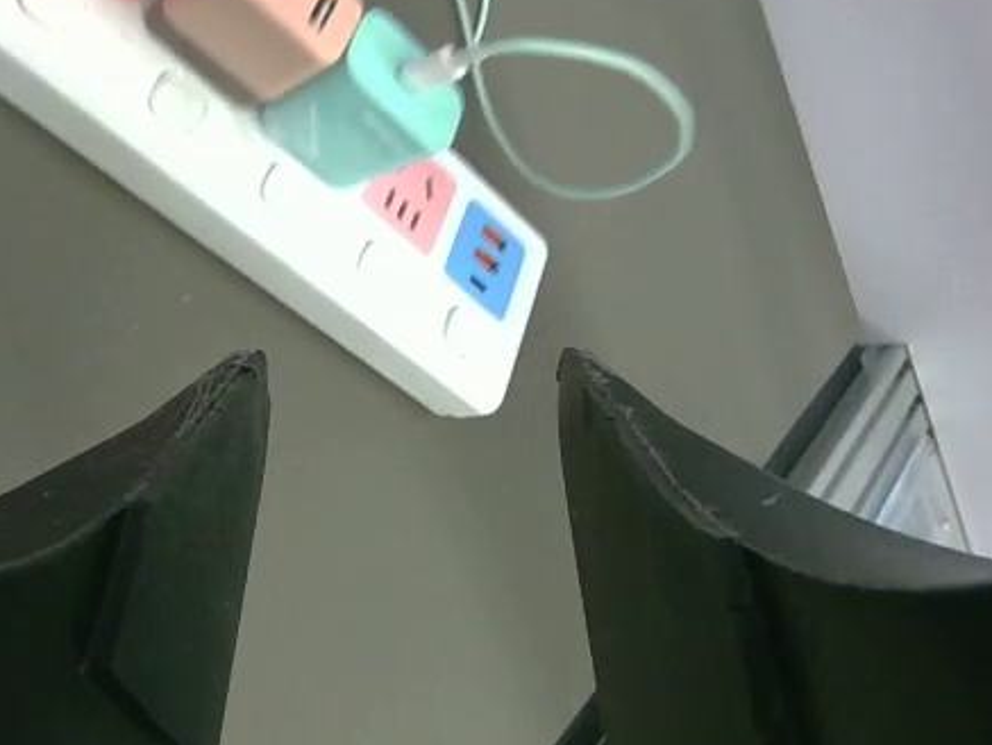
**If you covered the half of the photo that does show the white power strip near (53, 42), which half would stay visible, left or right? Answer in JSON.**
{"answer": "right"}

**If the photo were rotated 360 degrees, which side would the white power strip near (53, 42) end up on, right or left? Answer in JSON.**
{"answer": "left"}

